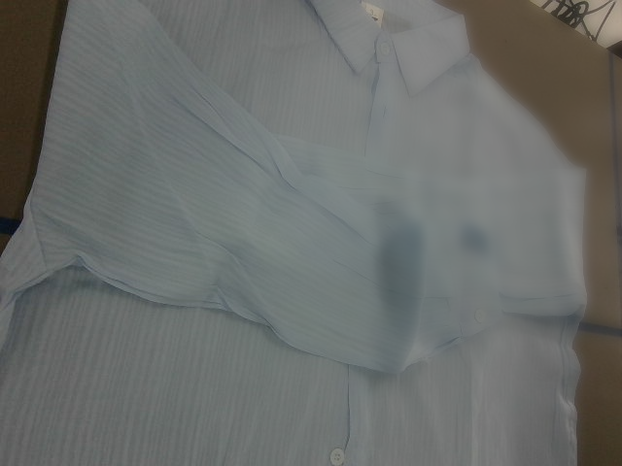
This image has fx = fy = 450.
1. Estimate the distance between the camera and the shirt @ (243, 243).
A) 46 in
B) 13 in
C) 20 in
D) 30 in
B
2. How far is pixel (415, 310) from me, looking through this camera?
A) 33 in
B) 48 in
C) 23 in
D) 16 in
D
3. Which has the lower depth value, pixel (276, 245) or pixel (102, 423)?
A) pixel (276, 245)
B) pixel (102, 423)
B
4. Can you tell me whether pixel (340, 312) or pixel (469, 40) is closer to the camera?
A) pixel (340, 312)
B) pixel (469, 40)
A
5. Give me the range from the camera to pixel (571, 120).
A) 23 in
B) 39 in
A
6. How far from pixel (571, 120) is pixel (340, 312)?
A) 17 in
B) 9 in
A
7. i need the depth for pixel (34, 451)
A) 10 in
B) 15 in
A
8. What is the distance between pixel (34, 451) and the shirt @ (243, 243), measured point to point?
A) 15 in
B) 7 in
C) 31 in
B
